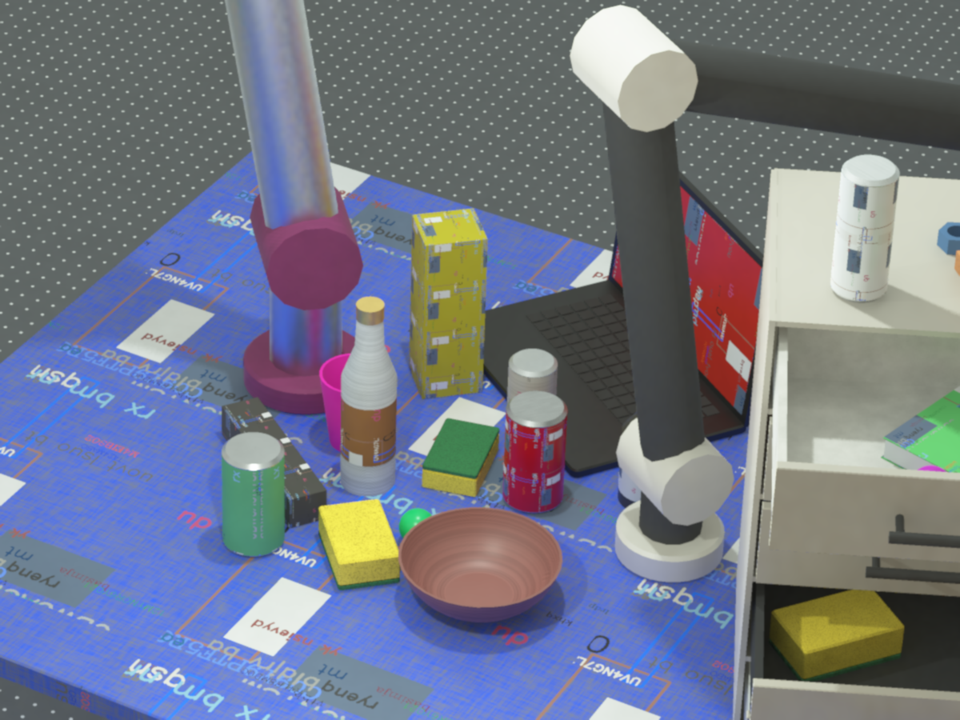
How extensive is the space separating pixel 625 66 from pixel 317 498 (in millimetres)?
692

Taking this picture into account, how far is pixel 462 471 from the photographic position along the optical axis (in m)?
4.018

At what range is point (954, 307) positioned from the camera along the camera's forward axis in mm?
3453

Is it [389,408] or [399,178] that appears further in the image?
[399,178]

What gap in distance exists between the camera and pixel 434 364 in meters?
4.157

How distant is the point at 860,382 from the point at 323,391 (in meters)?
0.759

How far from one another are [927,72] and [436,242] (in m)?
2.388

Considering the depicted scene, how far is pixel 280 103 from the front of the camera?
3.943 metres

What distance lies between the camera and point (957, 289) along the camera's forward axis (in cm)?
347.9

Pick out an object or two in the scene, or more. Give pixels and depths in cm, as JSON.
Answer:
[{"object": "box", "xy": [447, 303], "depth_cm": 411.5}]

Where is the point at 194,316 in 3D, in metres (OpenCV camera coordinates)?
(-0.333, -0.051, 4.307)

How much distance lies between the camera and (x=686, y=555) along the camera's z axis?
12.792ft

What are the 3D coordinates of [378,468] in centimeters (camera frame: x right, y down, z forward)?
(-11.0, 11.7, 400.9)

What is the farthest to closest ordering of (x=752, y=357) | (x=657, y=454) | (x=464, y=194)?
1. (x=464, y=194)
2. (x=752, y=357)
3. (x=657, y=454)

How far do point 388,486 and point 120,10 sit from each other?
2522mm

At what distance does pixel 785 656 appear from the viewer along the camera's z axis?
363.4cm

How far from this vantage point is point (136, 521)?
3.979m

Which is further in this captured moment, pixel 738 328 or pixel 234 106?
pixel 234 106
